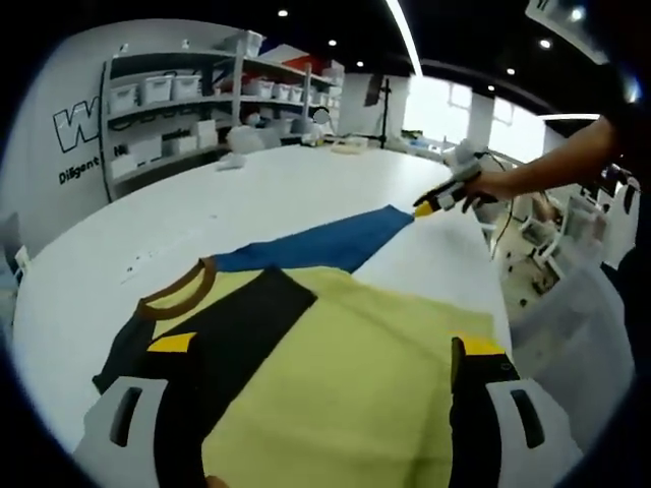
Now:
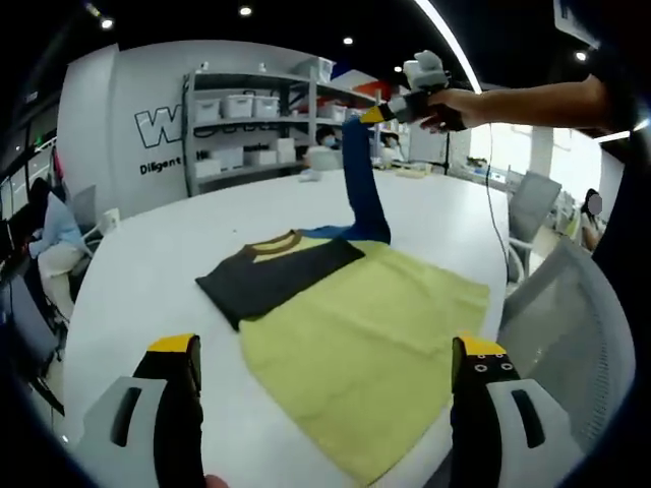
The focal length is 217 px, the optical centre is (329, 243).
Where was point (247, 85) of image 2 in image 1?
[169, 66]
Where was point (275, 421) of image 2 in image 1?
out of view
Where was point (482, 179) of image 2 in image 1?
[418, 151]
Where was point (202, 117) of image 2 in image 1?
[118, 107]
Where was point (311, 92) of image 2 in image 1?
[237, 68]
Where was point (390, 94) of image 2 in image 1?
[321, 69]
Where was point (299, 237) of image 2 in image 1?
[212, 273]
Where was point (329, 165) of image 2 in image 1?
[251, 146]
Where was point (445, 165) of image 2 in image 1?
[381, 138]
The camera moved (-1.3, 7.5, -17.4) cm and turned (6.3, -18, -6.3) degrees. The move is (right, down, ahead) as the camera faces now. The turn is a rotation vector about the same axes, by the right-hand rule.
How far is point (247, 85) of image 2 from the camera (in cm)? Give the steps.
Same point in image 1: (169, 66)
Lens distortion: too large to triangulate
Estimated depth ≈ 206.1 cm
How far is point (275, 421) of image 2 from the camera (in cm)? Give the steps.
Same point in image 1: out of view, so can't triangulate
Estimated depth ≈ 14.7 cm
